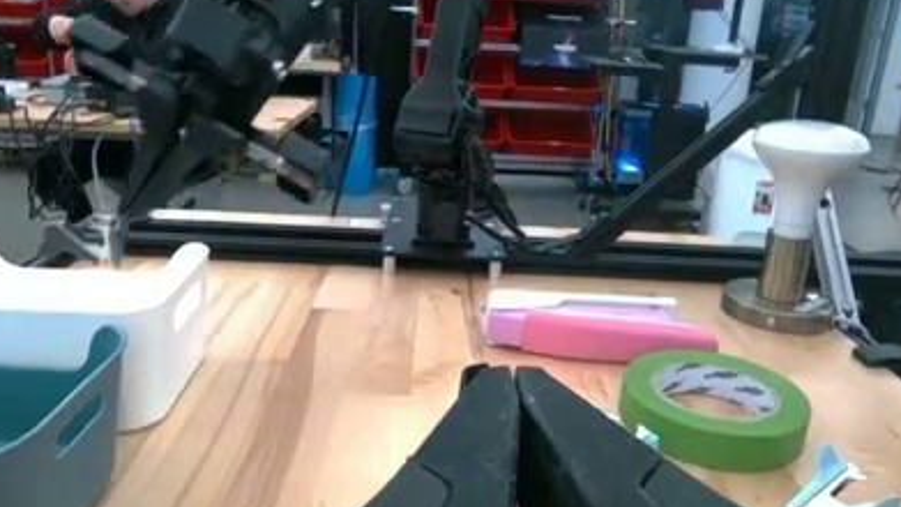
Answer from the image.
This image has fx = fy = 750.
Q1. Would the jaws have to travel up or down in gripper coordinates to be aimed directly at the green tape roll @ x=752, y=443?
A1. Go down.

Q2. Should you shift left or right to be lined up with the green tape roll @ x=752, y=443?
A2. My answer: right.

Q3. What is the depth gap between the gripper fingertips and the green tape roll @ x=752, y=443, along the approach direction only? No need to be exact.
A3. 0.29 meters or so.

